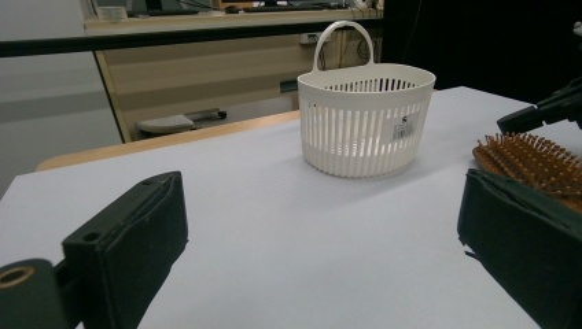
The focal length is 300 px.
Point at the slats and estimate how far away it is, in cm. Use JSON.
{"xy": [365, 117], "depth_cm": 29.8}
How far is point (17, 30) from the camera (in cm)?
101.6
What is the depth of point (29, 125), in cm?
115.6
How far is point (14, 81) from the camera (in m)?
1.081
